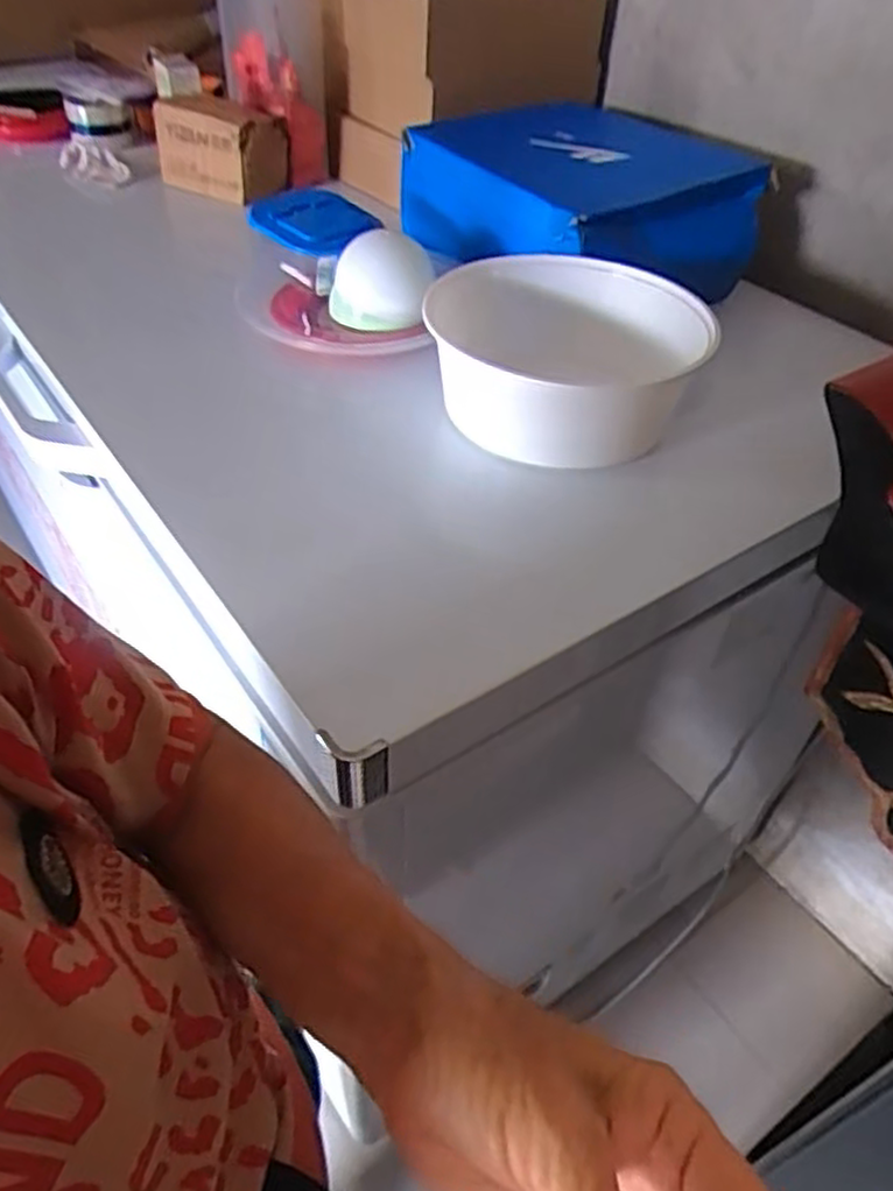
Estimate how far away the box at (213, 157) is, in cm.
109.0
